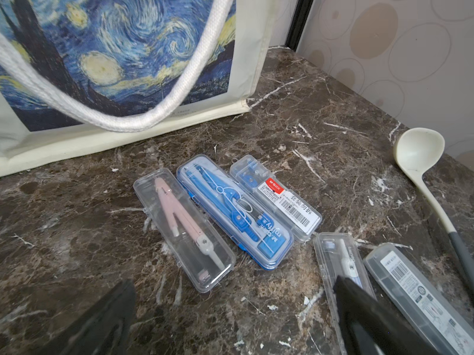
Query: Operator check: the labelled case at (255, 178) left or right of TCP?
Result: right
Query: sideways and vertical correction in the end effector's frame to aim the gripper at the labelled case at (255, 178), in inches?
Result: The gripper should go 1.1in to the right and 1.2in down.
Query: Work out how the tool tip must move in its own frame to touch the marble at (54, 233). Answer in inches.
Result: The hand-frame displacement from the fingertips to the marble at (54, 233) is 7.1in to the left, 1.9in down and 3.6in forward.
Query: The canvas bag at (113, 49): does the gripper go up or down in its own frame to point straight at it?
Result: In gripper coordinates, the vertical direction toward the canvas bag at (113, 49) is up.
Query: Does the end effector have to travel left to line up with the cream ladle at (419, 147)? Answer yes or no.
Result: No.
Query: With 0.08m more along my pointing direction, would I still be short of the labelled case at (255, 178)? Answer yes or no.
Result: Yes.
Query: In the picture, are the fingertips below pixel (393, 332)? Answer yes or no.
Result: No.
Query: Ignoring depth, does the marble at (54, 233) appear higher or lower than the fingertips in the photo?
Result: In the photo, the marble at (54, 233) appears higher than the fingertips.
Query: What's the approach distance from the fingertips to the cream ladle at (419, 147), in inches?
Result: 9.7in or so.
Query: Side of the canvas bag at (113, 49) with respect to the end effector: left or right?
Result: From what I can see, left.
